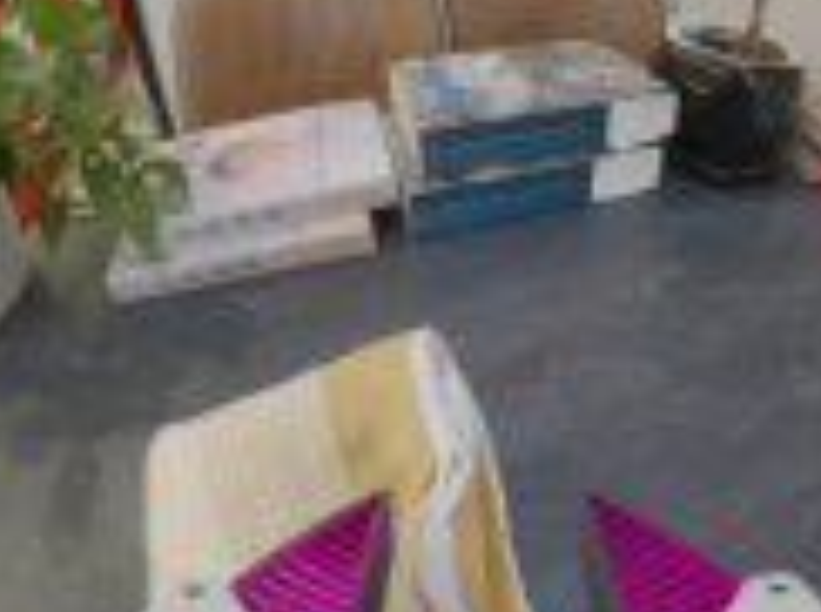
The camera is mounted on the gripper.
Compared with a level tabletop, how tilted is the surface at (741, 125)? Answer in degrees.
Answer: 89
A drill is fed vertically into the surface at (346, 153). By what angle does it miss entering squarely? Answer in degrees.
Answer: 2
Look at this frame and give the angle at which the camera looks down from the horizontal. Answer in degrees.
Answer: 44
